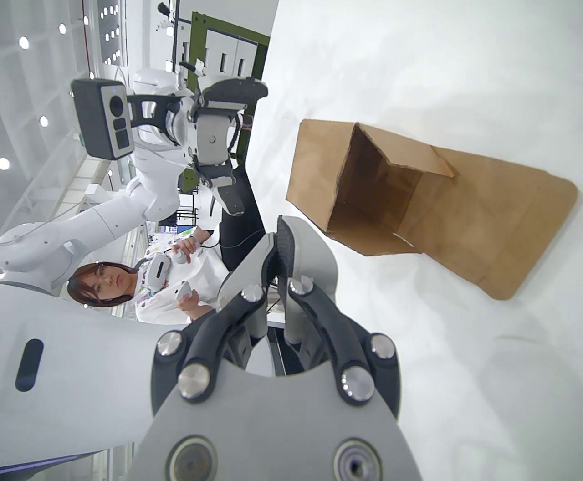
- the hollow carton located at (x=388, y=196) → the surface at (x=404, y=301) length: 10.1 cm.
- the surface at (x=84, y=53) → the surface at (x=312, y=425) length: 751.5 cm.
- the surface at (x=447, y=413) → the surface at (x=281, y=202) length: 38.6 cm.
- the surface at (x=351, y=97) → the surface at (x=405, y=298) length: 23.2 cm.
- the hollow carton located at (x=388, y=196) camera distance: 21.3 cm.
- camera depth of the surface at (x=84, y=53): 441.0 cm.
